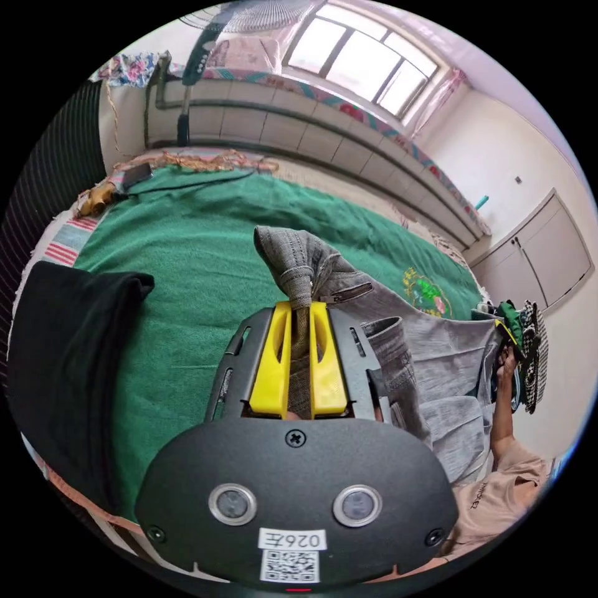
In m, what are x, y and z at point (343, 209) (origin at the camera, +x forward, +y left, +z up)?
(0.594, -0.160, 0.355)

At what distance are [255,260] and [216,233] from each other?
4.96 inches

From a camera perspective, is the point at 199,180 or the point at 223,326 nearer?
the point at 223,326

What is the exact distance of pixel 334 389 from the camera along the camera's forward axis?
6.9 centimetres

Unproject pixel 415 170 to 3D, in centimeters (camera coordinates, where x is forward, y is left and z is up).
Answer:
(115.4, -109.3, 127.0)

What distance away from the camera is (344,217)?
1.886ft

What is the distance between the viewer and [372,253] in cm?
57.6

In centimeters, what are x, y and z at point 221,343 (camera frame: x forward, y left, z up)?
(28.4, 13.9, -6.9)

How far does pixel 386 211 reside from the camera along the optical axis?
82.5 cm

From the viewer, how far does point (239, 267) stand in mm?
360

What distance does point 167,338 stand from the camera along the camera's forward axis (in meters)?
0.249

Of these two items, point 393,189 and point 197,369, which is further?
point 393,189

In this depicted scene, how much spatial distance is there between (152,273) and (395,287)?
0.668 m

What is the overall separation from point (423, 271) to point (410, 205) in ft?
4.884

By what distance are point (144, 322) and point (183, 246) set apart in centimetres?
18.8

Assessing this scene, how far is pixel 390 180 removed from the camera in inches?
50.96

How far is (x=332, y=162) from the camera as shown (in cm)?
114.7

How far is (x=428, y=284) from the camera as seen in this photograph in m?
0.644

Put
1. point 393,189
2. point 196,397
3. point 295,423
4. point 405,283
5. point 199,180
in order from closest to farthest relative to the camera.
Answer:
point 295,423 < point 196,397 < point 199,180 < point 405,283 < point 393,189

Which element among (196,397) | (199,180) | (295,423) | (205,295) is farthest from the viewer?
(199,180)

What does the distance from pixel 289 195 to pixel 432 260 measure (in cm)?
78.1

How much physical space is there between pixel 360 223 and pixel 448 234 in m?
2.624
